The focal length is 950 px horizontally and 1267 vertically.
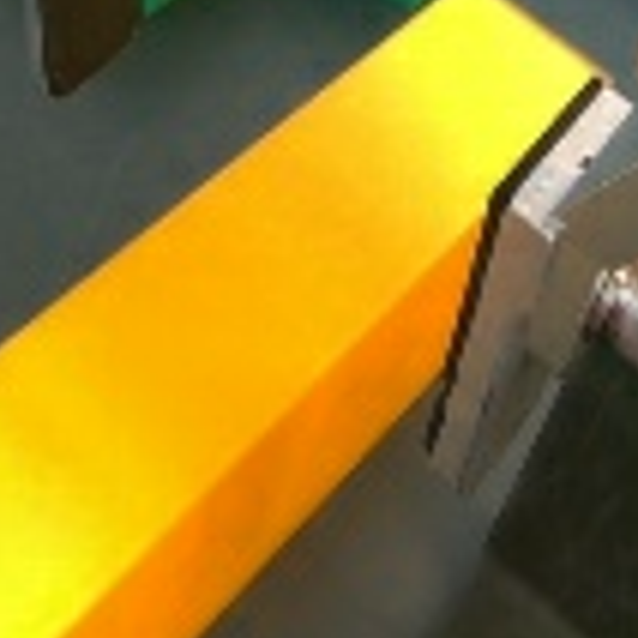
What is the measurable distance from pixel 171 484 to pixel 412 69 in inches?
3.59

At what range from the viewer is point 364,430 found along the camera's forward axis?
0.18 metres

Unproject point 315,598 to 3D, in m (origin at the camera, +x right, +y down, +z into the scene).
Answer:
(-0.001, 0.039, 0.174)

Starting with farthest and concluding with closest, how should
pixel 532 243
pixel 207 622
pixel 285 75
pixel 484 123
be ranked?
pixel 285 75, pixel 484 123, pixel 207 622, pixel 532 243

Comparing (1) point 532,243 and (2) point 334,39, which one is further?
(2) point 334,39

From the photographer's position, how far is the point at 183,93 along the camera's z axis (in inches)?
9.52

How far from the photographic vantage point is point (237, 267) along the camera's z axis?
16.2cm

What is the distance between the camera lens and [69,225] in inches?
8.36

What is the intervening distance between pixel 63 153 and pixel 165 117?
0.03m

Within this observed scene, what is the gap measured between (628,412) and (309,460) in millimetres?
55

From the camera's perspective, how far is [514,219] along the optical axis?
116 mm

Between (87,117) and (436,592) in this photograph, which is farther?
(87,117)

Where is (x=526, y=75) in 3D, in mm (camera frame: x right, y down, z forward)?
(42, -37, 202)

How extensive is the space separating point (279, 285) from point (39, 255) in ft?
0.23

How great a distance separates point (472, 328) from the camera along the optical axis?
0.13m

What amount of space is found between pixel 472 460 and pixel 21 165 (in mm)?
131

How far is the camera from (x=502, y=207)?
0.12 meters

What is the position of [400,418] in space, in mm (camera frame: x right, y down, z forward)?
(16, 16, 199)

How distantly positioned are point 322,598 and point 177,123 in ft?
0.34

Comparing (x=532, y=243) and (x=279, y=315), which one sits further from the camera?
(x=279, y=315)

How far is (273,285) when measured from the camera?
0.529 ft

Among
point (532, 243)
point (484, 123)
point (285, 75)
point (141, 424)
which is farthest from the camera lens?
point (285, 75)

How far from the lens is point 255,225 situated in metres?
0.17
